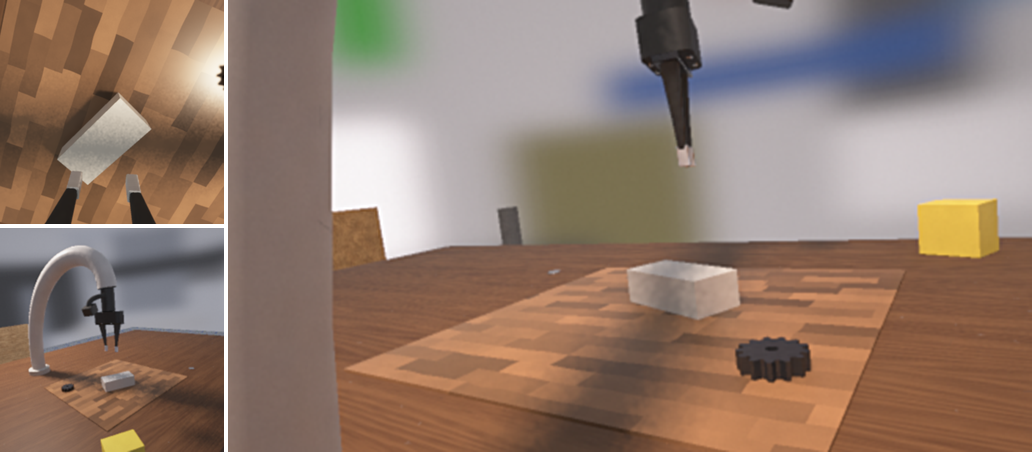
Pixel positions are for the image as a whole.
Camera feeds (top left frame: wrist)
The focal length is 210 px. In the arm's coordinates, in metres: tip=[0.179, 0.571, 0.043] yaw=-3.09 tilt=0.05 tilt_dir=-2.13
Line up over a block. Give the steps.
Block: at (104, 138)
Going straight down, the gripper lands at: (103, 129)
Error right in the image: about 0.000 m
Error up in the image: about -0.012 m
Image right, in the arm's axes = (cos(yaw), sin(yaw)) = (cos(-3.09), sin(-3.09)) = (-0.999, -0.052)
Image up, in the arm's axes = (-sin(yaw), cos(yaw)) = (0.052, -0.999)
Move = error right * image right + error up * image up = 0.000 * (-0.999, -0.052) + (-0.012) * (0.052, -0.999) = (-0.001, 0.012) m
New position = tip + move = (0.179, 0.571) + (-0.001, 0.012) = (0.178, 0.583) m
Length of the move = sqrt((-0.001)^2 + 0.012^2) = 0.012 m
Lined up before the move (within 0.02 m)? 0.012 < 0.02, so yes
